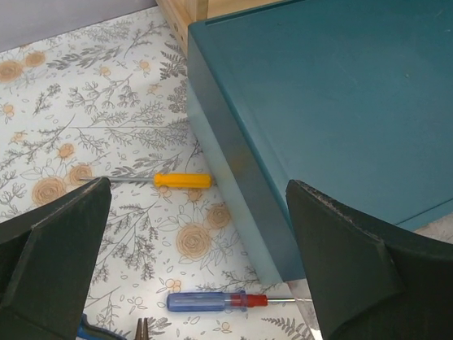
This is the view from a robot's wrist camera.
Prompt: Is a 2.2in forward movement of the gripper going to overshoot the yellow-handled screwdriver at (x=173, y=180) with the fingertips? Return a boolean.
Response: false

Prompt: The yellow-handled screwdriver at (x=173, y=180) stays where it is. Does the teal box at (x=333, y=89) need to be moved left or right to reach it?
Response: left

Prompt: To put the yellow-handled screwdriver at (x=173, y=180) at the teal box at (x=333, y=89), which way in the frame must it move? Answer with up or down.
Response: up

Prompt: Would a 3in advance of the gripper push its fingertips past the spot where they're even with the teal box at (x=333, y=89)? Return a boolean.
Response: false

